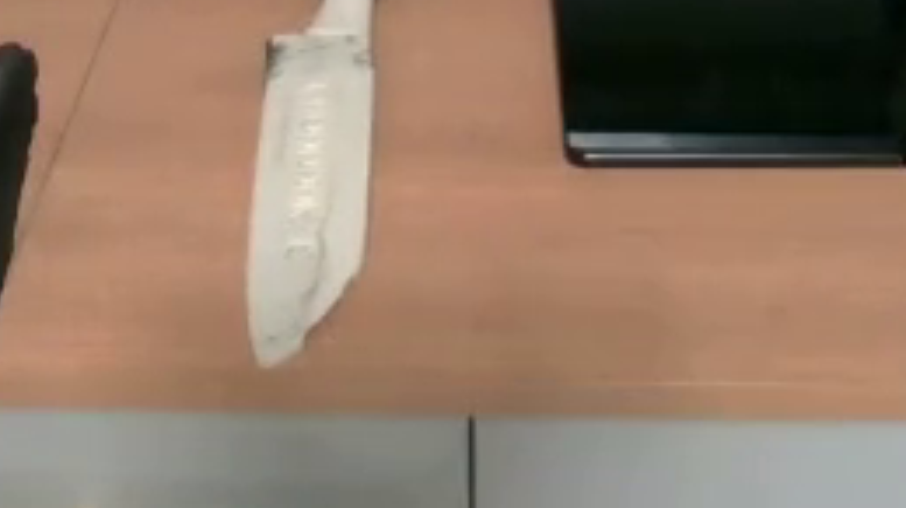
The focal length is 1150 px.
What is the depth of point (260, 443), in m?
0.43
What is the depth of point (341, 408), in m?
0.36
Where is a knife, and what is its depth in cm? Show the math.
Pixel: (320, 141)
Endpoints: (260, 117), (371, 126)
Apparent size = √((371 − 260)² + (126 − 117)²) = 111 px
Real size ≈ 4.3 cm
Distance from the camera = focal length × real size / apparent size = 1150 × 4.3 / 111 = 44.5 cm
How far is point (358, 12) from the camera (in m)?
0.47
